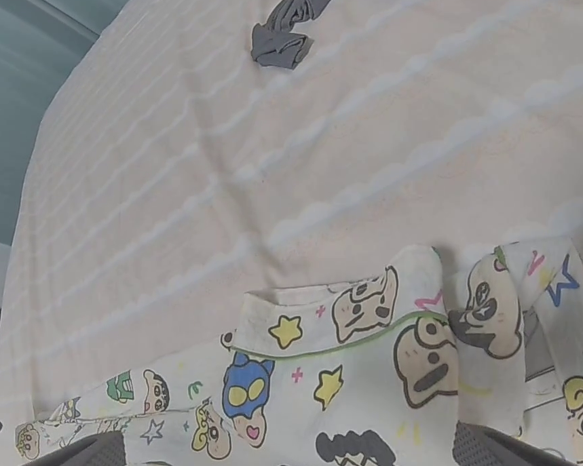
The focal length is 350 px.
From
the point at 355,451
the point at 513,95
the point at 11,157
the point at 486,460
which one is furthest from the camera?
the point at 11,157

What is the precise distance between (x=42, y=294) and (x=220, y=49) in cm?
52.9

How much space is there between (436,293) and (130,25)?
40.63 inches

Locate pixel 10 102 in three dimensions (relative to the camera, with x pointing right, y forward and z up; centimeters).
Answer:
(-130.7, 132.7, 63.9)

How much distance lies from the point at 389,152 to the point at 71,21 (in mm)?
1546

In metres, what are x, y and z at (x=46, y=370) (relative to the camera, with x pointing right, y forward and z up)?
(-0.393, 0.463, -0.214)

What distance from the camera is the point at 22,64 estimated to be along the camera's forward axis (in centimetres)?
121.3

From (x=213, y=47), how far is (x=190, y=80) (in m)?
0.06

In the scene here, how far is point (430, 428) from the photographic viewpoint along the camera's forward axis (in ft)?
0.39

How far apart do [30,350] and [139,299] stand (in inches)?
14.66

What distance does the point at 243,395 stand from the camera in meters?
0.20

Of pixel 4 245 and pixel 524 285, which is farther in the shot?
pixel 4 245

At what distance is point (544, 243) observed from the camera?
0.15 metres

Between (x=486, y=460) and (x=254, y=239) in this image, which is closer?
(x=486, y=460)

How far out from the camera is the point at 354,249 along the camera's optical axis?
0.23 metres

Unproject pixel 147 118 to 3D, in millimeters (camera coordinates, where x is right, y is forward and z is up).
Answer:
(-217, 502, 177)

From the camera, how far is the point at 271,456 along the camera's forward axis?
0.18 meters

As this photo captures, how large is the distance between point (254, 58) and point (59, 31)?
1.37 metres

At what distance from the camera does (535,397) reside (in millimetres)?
142

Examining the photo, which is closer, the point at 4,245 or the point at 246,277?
the point at 246,277

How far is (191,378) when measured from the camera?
0.27m

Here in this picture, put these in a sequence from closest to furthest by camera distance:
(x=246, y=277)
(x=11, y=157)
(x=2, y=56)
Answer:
1. (x=246, y=277)
2. (x=2, y=56)
3. (x=11, y=157)

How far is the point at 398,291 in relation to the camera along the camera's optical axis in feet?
0.52
